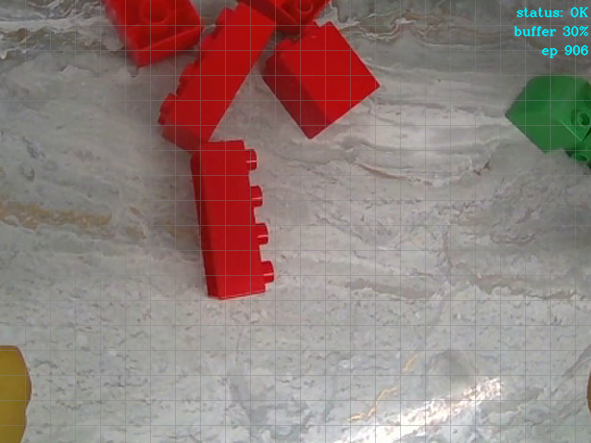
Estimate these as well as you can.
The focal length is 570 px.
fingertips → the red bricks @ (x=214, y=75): 6.6 inches
